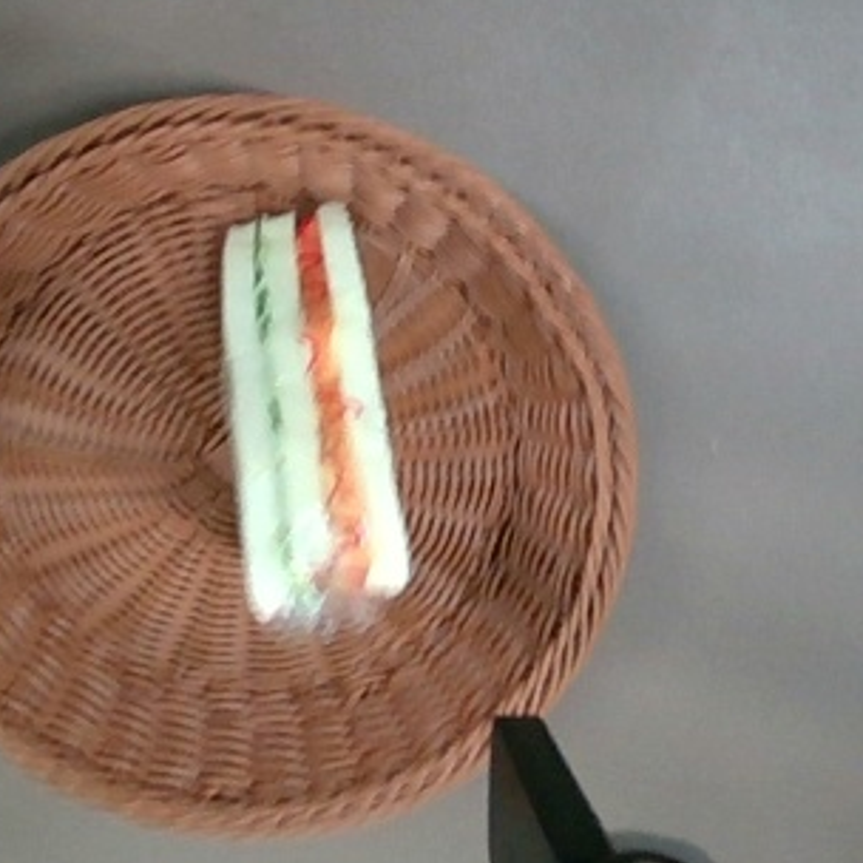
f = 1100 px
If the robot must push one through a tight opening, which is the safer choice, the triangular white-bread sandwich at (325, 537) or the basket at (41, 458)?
The triangular white-bread sandwich
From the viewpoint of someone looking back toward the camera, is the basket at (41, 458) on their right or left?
Right
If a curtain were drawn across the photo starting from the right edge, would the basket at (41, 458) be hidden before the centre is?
No
